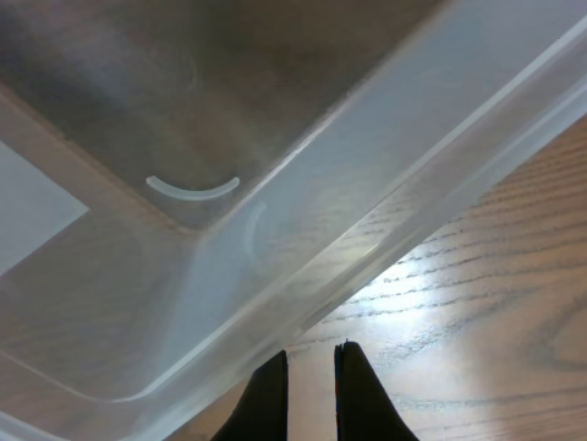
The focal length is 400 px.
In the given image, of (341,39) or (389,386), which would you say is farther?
(389,386)

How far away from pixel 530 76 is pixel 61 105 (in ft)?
0.60

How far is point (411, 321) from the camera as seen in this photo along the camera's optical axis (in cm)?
19.6

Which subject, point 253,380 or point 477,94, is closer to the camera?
point 253,380

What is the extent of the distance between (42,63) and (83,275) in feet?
0.30

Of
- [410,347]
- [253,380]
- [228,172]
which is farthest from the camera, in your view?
[410,347]

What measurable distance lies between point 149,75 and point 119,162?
0.04m

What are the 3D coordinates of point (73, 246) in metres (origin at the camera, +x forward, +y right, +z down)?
(0.185, -0.097, 0.012)

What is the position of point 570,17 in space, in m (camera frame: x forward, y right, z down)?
(0.134, 0.100, -0.074)

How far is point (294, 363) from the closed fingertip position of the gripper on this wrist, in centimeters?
12.2

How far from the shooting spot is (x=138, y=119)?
16.3 cm

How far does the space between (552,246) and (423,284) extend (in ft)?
0.20

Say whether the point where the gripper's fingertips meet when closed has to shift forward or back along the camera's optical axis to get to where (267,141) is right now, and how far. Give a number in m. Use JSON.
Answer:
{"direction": "forward", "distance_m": 0.069}

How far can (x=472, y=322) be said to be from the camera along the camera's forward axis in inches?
7.66

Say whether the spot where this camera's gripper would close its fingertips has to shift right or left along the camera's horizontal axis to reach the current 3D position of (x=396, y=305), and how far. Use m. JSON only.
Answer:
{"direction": "right", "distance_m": 0.044}

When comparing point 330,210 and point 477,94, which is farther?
point 330,210

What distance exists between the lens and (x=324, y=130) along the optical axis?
0.16m

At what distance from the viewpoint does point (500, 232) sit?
6.84 inches

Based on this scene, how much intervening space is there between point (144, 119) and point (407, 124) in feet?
0.34

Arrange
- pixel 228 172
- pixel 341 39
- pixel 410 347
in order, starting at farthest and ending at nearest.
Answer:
pixel 410 347
pixel 228 172
pixel 341 39

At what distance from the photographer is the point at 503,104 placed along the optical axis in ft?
0.48

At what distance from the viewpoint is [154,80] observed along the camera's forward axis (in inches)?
6.18

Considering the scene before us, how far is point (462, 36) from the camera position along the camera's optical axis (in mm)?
141

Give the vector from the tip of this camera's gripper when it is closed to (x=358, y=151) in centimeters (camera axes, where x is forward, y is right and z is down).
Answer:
(6.6, 2.0, -6.2)

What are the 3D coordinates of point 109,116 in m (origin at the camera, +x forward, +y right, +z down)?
(0.164, -0.072, -0.041)

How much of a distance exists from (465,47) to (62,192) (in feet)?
0.56

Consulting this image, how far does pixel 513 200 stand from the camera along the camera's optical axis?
16.7 cm
